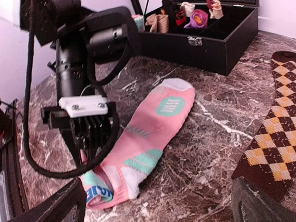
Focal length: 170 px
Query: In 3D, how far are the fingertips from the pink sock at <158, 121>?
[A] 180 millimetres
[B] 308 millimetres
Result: A
